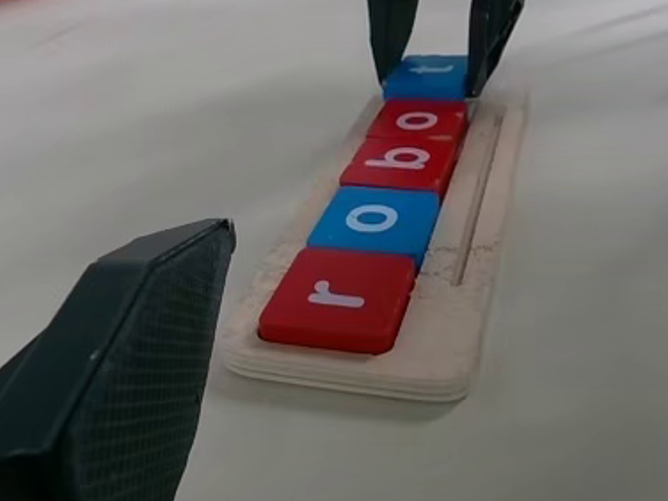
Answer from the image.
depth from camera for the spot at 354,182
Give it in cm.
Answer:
About 19.6 cm.
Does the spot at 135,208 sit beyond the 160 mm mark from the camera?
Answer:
yep
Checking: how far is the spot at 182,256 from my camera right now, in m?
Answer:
Its depth is about 0.083 m.
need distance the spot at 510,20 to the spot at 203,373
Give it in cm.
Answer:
Somewhere around 19.3 cm.
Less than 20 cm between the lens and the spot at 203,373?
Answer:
yep
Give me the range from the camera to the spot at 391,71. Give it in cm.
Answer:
25.4 cm from the camera.
